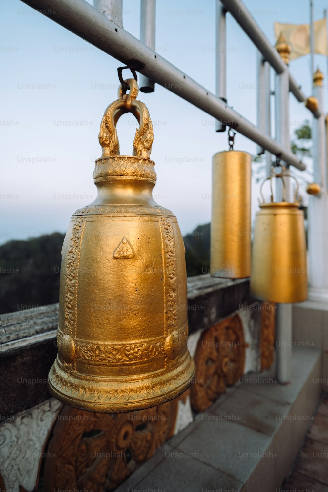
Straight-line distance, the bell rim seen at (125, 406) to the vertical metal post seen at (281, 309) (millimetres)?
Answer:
1245
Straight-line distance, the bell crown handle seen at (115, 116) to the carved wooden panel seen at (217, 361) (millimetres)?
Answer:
1164
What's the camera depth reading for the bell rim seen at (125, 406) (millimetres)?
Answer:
603
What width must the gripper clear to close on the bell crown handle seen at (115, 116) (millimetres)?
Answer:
86
